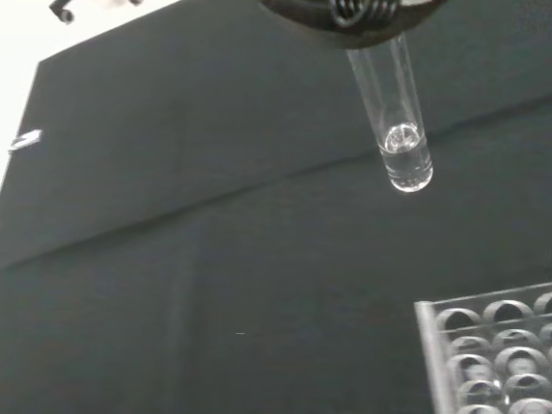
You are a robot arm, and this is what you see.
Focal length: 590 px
Q1. How far from the camera would you say pixel 548,13 is?
A: 8.5 in
B: 18.7 in
A1. B

Q2. How far from the camera would you say pixel 431,33 is?
A: 20.3 in
B: 36.1 in
A2. A

Q3. How far from the camera would you say pixel 179,409 is?
A: 11.5 in
B: 16.4 in
A3. B

